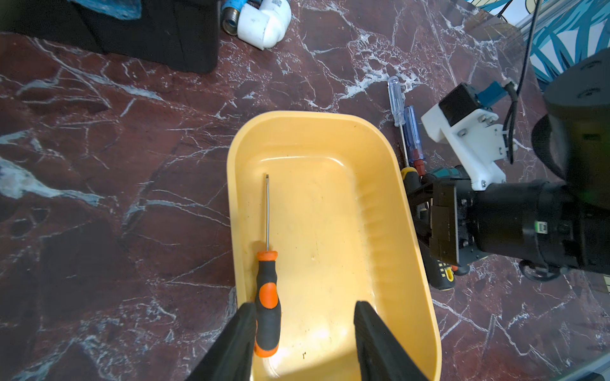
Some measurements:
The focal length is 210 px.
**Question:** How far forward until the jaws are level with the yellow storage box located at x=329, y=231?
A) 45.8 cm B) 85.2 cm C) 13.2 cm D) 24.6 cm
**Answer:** C

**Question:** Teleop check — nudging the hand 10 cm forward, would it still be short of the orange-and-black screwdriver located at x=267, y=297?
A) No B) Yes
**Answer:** A

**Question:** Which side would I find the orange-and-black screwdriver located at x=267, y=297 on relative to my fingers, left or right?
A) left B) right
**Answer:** A

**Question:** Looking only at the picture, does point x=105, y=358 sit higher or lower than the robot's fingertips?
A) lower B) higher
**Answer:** A

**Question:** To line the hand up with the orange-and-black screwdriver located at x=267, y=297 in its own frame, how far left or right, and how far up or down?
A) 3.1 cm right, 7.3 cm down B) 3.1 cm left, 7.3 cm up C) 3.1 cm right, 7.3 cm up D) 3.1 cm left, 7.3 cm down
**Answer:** D

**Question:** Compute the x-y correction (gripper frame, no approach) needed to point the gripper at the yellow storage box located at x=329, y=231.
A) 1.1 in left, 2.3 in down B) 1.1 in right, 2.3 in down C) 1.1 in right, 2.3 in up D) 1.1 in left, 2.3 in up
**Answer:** B

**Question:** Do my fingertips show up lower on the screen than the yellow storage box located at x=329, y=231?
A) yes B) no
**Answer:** A

